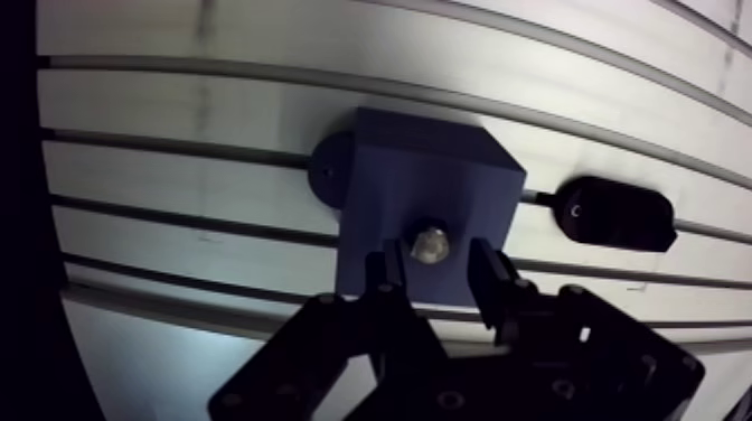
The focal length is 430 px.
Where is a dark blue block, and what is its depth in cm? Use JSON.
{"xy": [431, 179], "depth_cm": 17.8}
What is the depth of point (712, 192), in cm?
25.5
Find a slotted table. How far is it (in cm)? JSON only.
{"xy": [201, 179], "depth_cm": 25.0}
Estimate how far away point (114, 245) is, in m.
0.27
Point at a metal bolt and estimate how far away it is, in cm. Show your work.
Position in the image: (429, 243)
Edge pixels: (413, 245), (449, 245)
Apparent size = 449 - 413 = 36 px
Actual size ≈ 1.6 cm
Distance from the camera = focal length * actual size / apparent size = 430 * 1.6 / 36 = 19.1 cm
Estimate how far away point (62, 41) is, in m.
0.20
